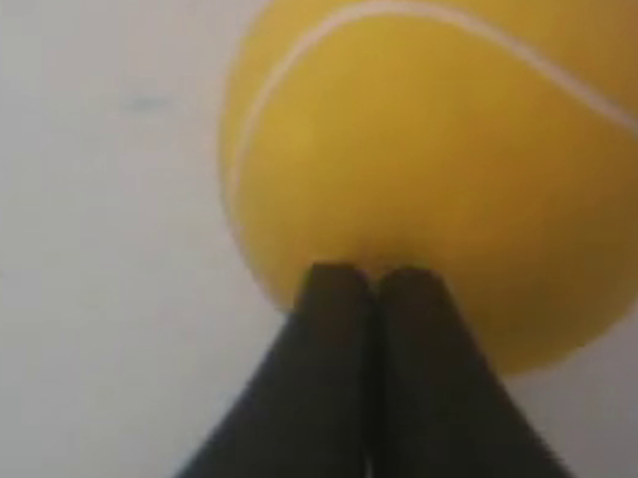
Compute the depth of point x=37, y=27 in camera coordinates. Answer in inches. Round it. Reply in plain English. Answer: Point x=37, y=27 sits 7 in from the camera.
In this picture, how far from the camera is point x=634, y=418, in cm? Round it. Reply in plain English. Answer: Point x=634, y=418 appears at a camera distance of 19 cm.
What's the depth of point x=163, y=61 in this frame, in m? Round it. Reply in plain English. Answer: Along the camera's viewing axis, point x=163, y=61 is 0.18 m out.
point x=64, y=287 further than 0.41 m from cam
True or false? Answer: false
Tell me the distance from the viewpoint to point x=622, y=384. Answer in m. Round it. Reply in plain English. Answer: The camera is separated from point x=622, y=384 by 0.19 m.
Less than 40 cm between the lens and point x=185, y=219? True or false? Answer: true
